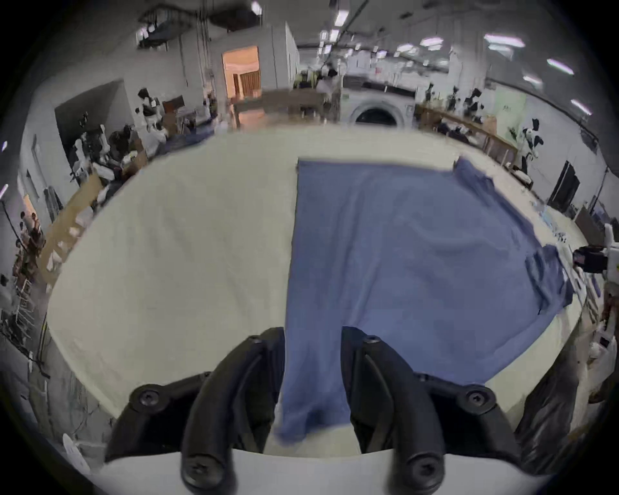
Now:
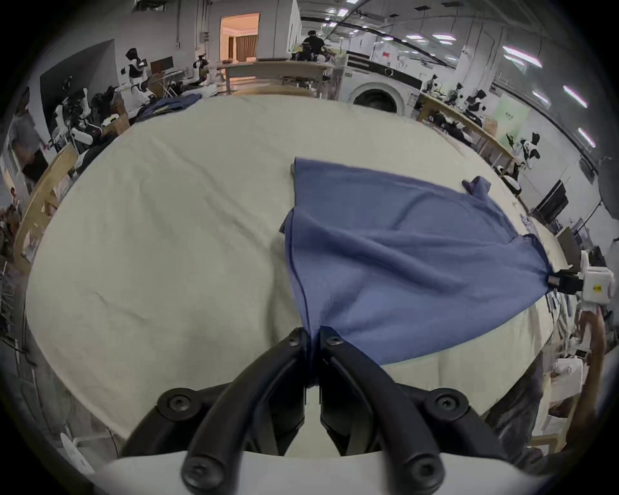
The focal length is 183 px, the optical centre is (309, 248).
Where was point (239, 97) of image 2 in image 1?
[249, 131]
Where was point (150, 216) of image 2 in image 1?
[173, 226]
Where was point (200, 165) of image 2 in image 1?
[213, 188]
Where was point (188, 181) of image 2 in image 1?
[203, 200]
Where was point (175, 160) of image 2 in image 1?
[193, 185]
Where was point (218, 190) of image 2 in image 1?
[227, 205]
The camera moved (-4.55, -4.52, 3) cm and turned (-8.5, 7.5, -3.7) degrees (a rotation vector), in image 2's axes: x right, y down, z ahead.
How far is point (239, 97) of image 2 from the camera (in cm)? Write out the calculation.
Match in image 1: (249, 131)
Lens distortion: too large to triangulate
Estimated depth ≈ 56.9 cm
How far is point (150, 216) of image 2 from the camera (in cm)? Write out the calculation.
Match in image 1: (173, 226)
Lens distortion: too large to triangulate
Estimated depth ≈ 19.5 cm
